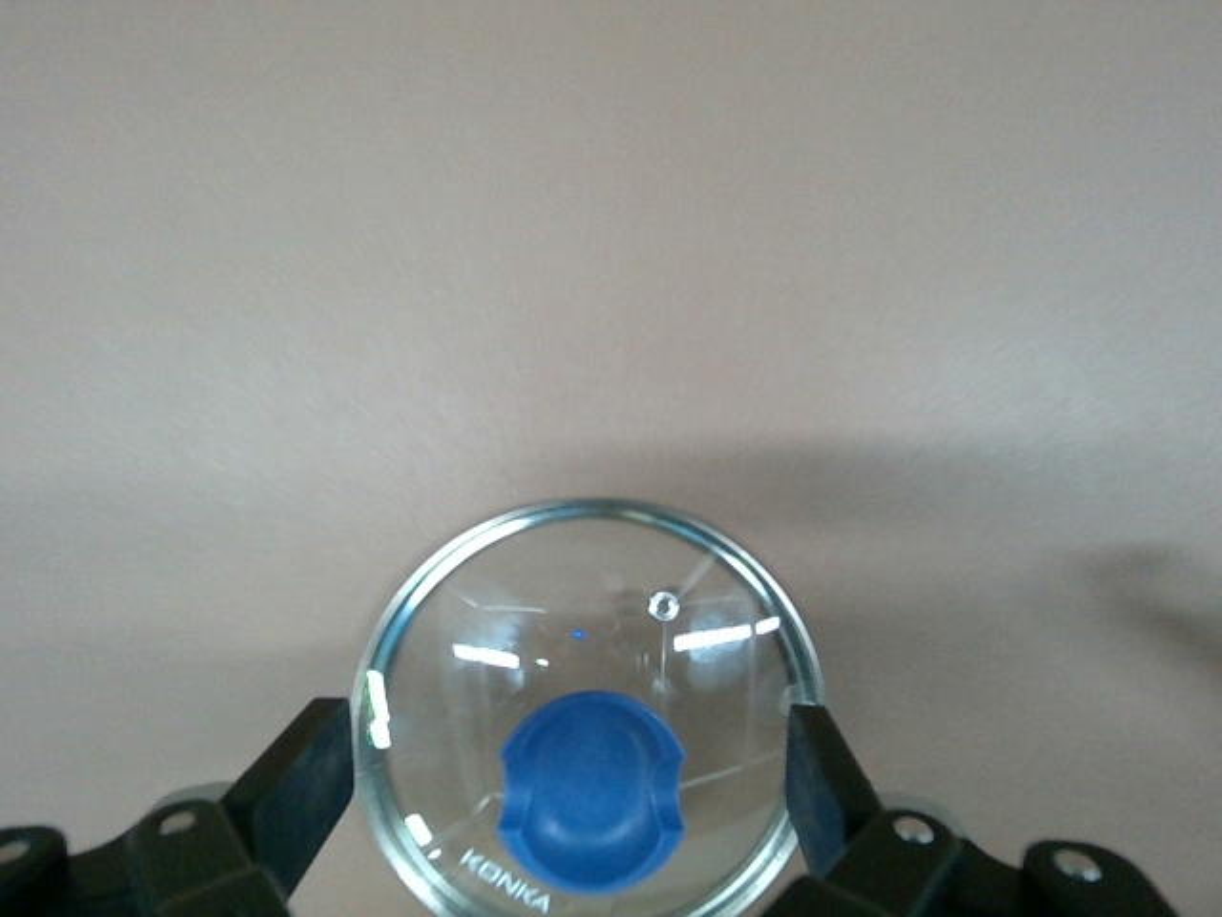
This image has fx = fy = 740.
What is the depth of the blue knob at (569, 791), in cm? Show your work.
Physical size ≈ 5.3 cm
Endpoints: (503, 791), (678, 791)
Apparent size = 678 - 503 = 175 px
Depth = focal length · physical size / apparent size = 740 · 5.3 / 175 = 22.4 cm
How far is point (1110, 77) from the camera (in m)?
0.287
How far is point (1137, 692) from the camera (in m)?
0.288
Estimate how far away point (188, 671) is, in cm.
27.1
